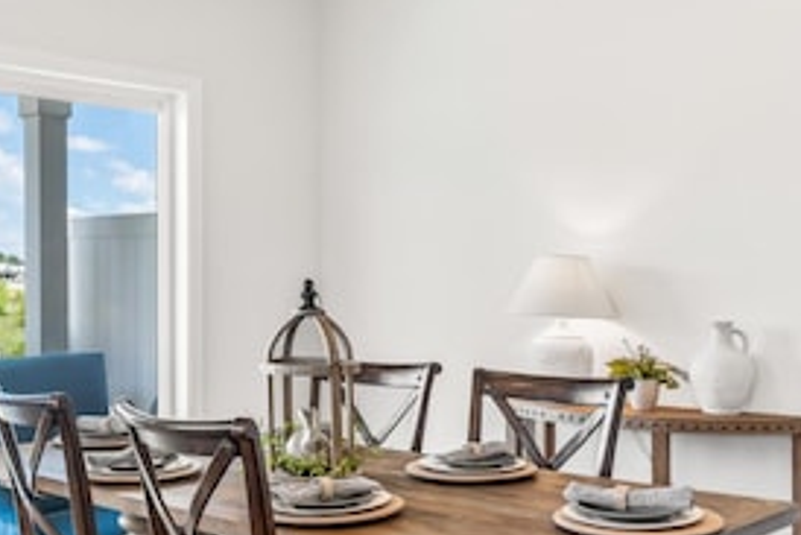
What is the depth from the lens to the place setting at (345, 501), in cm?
234.4
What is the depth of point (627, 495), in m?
2.25
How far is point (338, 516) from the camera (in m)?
2.28
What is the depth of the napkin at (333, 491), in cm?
239.3
